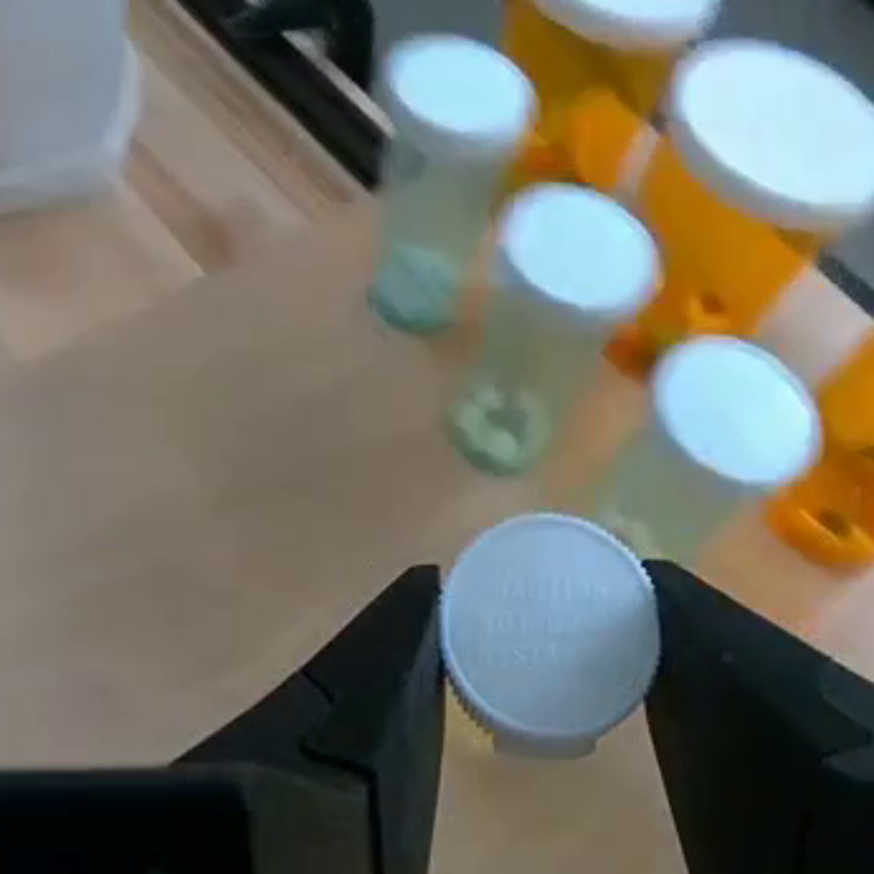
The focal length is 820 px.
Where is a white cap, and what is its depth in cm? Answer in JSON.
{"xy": [548, 632], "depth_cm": 9.3}
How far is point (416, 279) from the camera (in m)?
0.182
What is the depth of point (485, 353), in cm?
16.1
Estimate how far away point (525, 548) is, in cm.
9.6
